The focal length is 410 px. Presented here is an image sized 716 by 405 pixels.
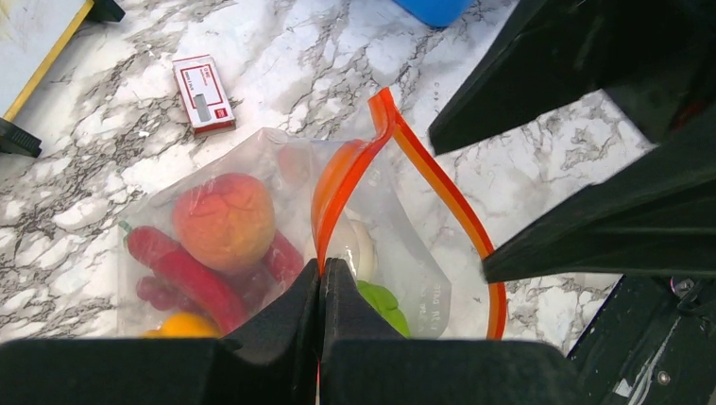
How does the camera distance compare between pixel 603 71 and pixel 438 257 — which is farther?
pixel 438 257

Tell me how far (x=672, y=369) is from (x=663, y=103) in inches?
13.84

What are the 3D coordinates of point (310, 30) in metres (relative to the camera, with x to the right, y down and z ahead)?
(-0.051, -0.180, 0.433)

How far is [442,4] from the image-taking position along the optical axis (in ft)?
1.449

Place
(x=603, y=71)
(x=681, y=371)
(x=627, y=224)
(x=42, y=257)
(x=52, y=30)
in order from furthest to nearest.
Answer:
(x=681, y=371) → (x=52, y=30) → (x=42, y=257) → (x=603, y=71) → (x=627, y=224)

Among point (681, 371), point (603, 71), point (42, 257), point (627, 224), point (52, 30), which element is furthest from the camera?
point (681, 371)

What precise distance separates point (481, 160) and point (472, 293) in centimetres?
13.8

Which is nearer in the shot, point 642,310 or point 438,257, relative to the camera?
point 438,257

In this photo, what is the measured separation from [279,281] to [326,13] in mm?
313

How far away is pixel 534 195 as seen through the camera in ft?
1.387

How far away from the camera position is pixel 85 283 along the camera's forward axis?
295 millimetres

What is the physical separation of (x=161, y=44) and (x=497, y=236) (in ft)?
1.207

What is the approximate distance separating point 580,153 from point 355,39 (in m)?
0.276

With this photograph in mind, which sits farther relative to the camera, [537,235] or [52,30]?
[52,30]

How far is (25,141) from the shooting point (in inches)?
11.70

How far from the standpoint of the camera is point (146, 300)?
300mm

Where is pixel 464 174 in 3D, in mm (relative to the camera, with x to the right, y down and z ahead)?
(105, -28, 413)

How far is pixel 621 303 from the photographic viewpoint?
0.399 m

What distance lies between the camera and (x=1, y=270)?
0.935ft

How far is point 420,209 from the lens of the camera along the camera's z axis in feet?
1.265

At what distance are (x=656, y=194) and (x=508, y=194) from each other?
319mm

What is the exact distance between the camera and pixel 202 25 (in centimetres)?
40.4

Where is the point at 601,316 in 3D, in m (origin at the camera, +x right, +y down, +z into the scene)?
(0.230, 0.108, 0.389)
